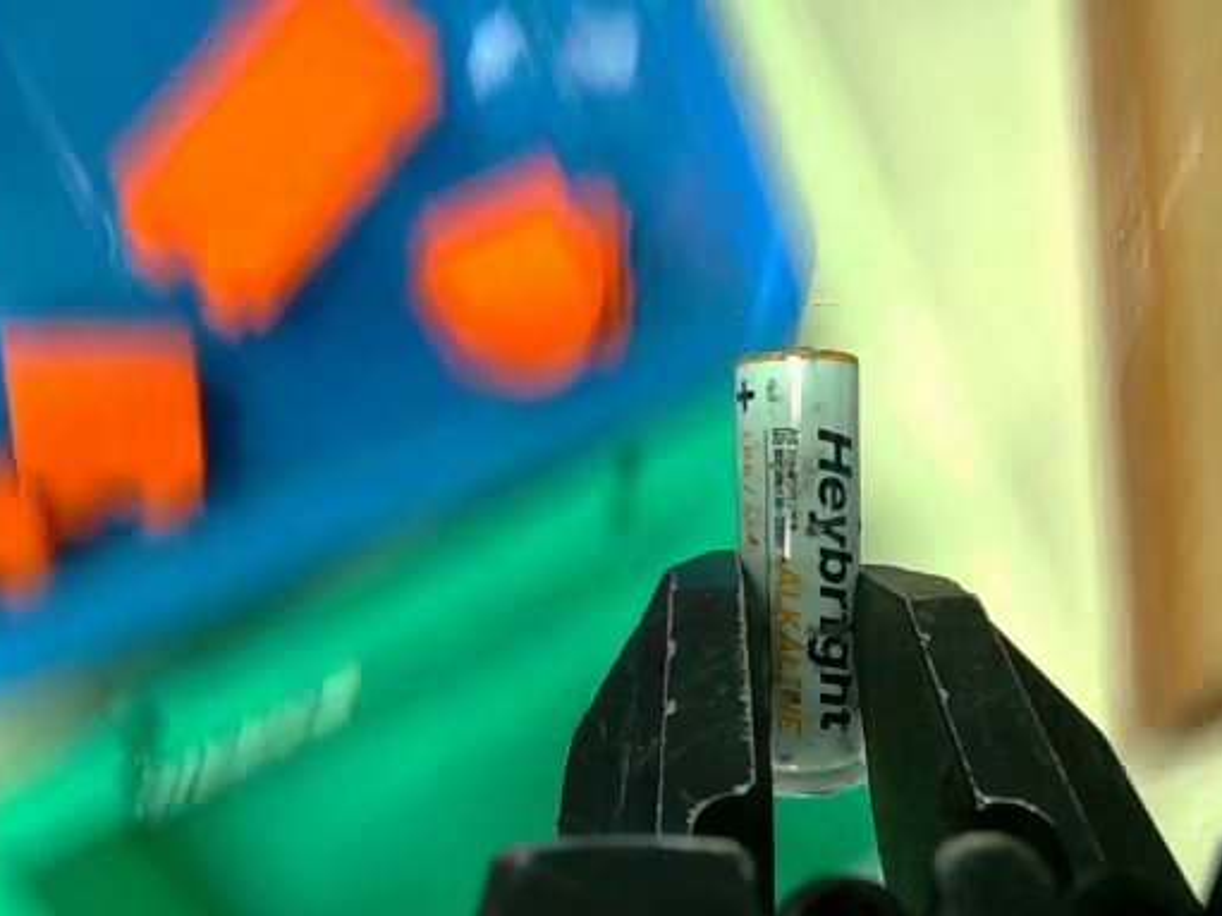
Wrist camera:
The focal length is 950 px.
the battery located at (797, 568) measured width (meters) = 0.012
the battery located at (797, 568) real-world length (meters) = 0.049
